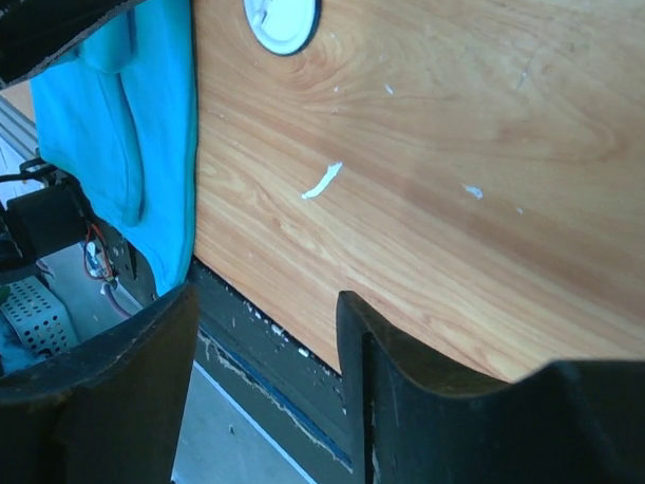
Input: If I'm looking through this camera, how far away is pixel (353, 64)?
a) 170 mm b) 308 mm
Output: a
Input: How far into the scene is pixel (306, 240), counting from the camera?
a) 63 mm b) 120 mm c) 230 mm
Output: c
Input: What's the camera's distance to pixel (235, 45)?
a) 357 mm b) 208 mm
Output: b
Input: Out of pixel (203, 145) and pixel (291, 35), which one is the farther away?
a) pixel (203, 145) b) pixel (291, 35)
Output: a
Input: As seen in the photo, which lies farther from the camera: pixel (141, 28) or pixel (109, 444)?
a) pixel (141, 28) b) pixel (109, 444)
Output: a
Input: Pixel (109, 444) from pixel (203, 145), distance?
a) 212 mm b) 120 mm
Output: a
